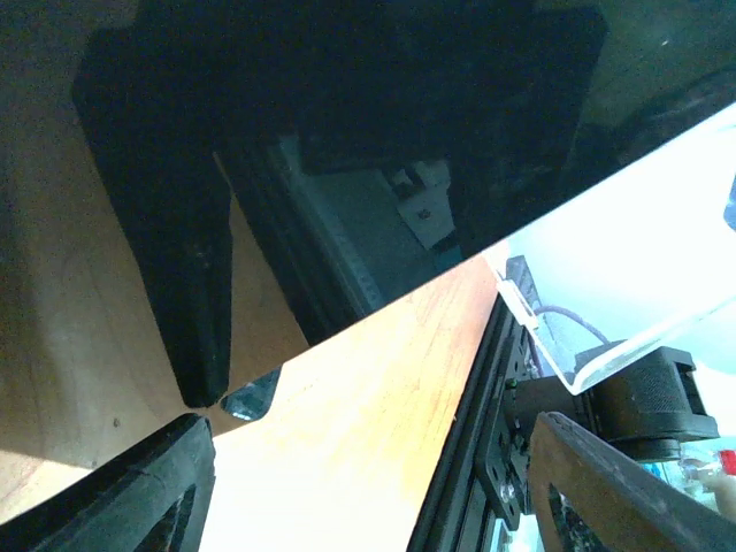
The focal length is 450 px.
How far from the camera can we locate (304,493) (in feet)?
0.635

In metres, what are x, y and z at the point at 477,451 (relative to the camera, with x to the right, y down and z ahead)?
(0.086, 0.132, 0.340)

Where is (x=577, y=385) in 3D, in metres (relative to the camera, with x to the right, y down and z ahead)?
(0.064, 0.033, 0.134)

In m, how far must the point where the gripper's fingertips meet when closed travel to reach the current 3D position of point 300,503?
0.117

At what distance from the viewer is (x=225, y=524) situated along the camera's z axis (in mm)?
159

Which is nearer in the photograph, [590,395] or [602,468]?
[602,468]

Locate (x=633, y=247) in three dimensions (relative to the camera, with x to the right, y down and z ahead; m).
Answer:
(0.088, -0.010, 0.147)

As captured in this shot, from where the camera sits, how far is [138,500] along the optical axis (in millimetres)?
67

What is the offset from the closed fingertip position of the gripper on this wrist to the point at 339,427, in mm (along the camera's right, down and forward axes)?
(-14, 40, 131)

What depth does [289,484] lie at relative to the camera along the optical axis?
188mm

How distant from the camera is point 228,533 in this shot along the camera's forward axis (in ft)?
0.522

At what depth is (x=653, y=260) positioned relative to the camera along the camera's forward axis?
141 mm

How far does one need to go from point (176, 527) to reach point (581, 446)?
0.073m

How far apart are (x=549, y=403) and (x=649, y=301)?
270 millimetres

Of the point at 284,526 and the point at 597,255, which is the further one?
the point at 284,526

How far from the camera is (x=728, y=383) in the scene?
37.5cm

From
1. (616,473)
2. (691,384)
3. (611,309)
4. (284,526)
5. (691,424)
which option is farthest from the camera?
(691,384)

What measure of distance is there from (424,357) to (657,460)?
7.21 inches

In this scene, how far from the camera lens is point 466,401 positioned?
36.2 centimetres

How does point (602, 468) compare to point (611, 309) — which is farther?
point (611, 309)

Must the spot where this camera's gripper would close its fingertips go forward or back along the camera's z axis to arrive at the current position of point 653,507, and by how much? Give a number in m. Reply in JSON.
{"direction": "back", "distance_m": 0.038}

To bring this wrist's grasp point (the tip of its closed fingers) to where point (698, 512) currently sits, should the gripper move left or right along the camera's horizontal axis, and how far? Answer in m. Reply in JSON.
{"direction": "right", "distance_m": 0.040}

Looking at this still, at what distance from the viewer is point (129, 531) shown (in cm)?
6.5

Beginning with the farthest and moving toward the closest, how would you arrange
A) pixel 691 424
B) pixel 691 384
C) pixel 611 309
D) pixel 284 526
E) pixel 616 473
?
pixel 691 384 > pixel 691 424 > pixel 284 526 > pixel 611 309 > pixel 616 473

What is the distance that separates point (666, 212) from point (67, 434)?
19.0 cm

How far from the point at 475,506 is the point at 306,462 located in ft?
0.579

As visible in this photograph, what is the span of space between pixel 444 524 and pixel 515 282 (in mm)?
192
